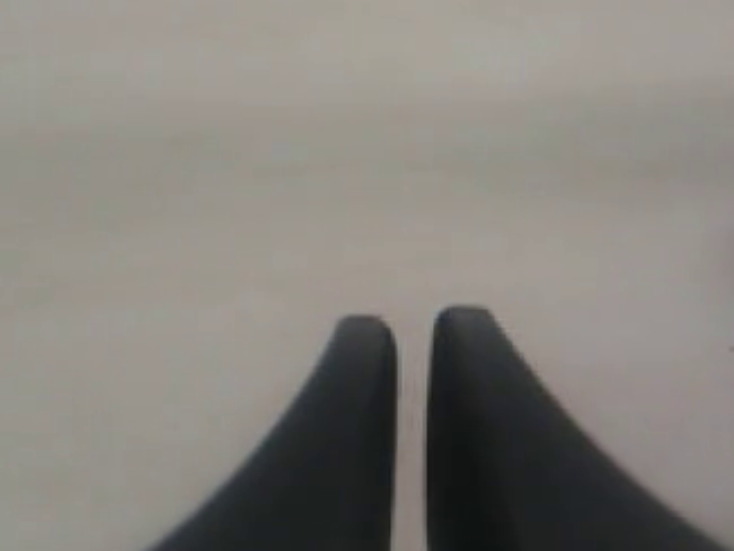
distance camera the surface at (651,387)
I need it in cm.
Close to 34.8 cm.

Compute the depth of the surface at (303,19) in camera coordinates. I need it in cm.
Around 57.1 cm.

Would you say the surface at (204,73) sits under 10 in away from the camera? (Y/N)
N

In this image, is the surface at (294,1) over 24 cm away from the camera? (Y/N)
Y

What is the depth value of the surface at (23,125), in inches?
Approximately 20.0 in.

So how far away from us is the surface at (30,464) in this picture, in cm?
Estimated at 34.8 cm.

